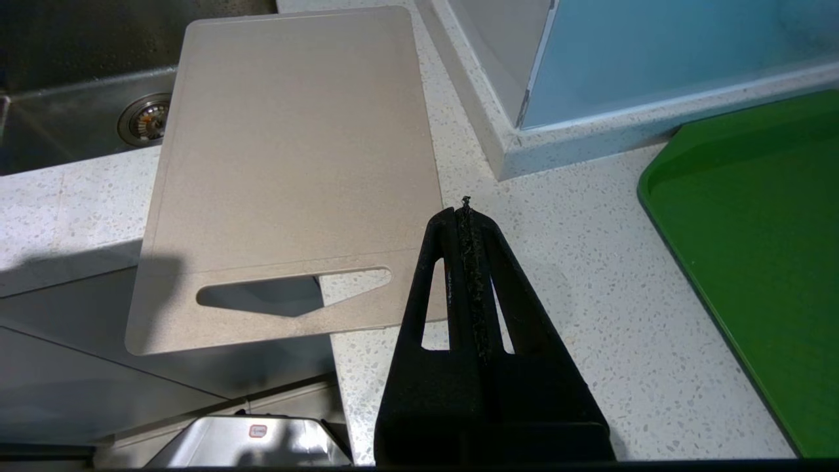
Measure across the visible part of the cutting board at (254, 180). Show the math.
Physical span ≈ 25.5 cm
Edge pixels: (154, 188), (435, 168)
Span in the image = √((435 - 154)² + (188 - 168)²) = 282 px
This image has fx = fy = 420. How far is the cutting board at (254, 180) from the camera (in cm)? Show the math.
Distance = focal length × physical span / span in the image = 420 × 25.5 / 282 = 38.0 cm
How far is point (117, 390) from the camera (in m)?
0.685
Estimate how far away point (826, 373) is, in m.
0.308
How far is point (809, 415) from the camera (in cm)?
29.4
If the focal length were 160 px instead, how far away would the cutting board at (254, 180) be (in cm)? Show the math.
Distance = focal length × physical span / span in the image = 160 × 25.5 / 282 = 14.5 cm
